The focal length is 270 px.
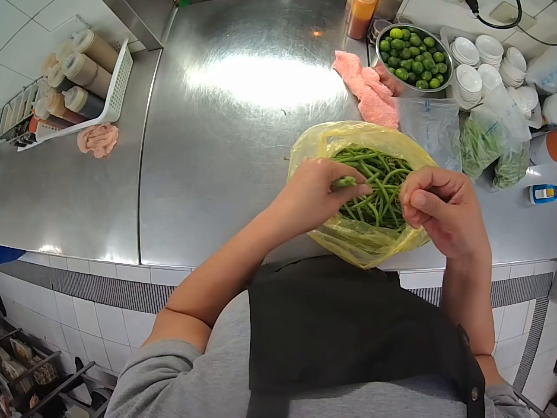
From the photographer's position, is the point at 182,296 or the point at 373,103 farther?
the point at 373,103

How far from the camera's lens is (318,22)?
56.2 centimetres

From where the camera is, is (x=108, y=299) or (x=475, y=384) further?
(x=108, y=299)

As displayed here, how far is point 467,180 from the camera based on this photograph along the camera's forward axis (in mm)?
232

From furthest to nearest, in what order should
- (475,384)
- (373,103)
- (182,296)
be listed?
1. (373,103)
2. (182,296)
3. (475,384)

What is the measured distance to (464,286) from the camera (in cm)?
26.9

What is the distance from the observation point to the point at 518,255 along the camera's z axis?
21.60 inches

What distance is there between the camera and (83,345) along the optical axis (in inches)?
66.19

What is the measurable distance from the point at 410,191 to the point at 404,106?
350mm

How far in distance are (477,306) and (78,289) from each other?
2.41 m

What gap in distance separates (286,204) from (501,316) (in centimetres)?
202.7

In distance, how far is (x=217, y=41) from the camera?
0.58 meters

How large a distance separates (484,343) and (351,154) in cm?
38.0

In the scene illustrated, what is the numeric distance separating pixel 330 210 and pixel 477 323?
26.4 centimetres

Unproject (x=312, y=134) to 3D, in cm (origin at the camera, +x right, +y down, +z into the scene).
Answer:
(4.6, -10.4, 35.8)

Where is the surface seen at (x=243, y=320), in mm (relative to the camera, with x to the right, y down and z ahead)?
(-36, 102, 232)

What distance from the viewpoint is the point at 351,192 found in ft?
1.03

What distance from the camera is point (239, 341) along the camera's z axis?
0.705 ft

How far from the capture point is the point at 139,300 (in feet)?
5.31

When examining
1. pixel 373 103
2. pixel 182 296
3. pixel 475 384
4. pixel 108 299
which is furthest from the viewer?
pixel 108 299

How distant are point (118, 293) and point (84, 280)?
0.33 m

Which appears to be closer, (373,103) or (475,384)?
(475,384)

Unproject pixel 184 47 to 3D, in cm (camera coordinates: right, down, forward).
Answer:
(-26.9, -43.3, 59.2)
